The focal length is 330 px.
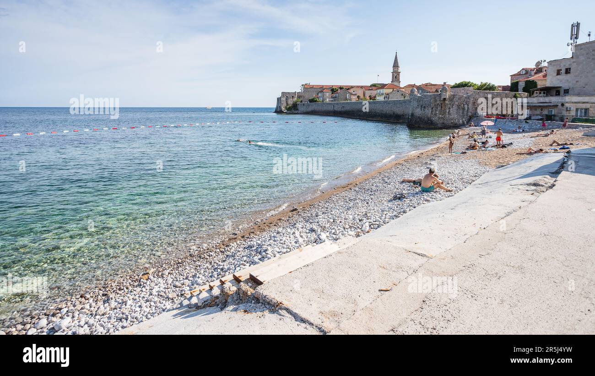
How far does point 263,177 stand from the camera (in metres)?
18.8

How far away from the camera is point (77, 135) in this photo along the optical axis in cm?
4366

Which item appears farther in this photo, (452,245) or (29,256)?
(29,256)

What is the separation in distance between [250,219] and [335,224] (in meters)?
3.51

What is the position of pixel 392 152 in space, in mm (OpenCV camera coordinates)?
(8014, -2974, 27453)

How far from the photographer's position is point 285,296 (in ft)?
15.7

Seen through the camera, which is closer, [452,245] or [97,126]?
[452,245]

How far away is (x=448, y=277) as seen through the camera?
16.5 ft

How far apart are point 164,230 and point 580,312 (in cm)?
1072

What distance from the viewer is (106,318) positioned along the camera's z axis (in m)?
6.44

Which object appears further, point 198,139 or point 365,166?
point 198,139

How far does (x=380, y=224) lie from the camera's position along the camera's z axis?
32.3 ft

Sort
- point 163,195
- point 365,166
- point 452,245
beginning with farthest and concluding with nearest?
1. point 365,166
2. point 163,195
3. point 452,245

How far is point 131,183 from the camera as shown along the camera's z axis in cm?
1752

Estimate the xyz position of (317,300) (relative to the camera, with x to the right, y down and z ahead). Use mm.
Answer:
(291, 1602, 4648)

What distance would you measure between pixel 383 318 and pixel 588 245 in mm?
4427

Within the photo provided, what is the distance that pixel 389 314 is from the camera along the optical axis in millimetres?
4195

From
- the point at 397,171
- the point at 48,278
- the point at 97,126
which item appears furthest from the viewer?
the point at 97,126

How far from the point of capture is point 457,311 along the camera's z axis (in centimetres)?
418

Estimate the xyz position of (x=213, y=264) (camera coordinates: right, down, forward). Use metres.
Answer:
(-2.20, 1.99, 8.48)

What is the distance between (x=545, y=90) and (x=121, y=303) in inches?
1953

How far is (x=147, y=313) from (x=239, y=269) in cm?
218

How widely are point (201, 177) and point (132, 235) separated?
8412 mm
